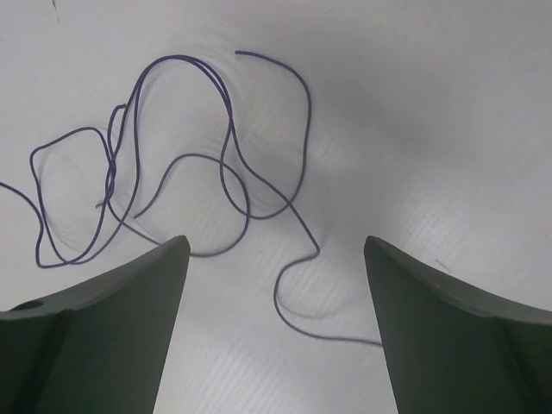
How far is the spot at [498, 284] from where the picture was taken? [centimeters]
19.6 centimeters, roughly.
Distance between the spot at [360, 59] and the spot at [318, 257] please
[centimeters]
~11.9 centimeters
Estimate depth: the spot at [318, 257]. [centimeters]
Looks like 21.2 centimeters.
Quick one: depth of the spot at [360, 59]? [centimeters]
19.2 centimeters.
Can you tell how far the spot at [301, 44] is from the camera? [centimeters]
The spot at [301, 44] sits about 19.7 centimeters away.
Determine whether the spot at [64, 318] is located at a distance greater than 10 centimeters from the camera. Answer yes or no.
No
